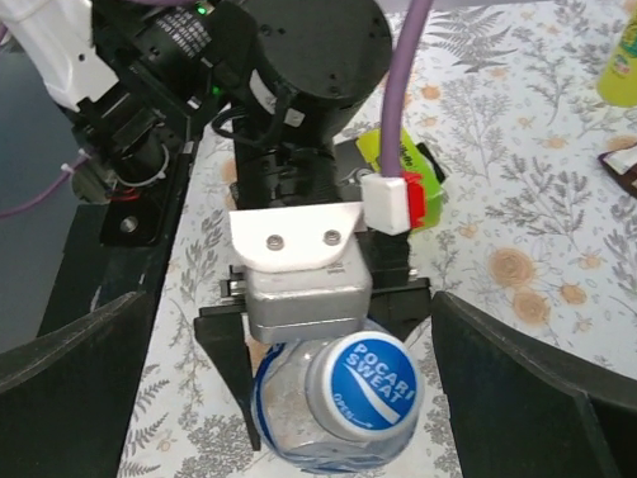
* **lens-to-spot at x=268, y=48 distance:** 8 inches.
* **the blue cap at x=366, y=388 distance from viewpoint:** 5 inches.
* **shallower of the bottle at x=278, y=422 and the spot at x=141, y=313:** The spot at x=141, y=313.
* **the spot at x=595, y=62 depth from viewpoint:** 23 inches.
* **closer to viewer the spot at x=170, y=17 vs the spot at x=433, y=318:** The spot at x=433, y=318.
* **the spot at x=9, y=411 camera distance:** 3 inches.
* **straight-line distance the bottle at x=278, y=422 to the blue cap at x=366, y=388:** 2 inches.
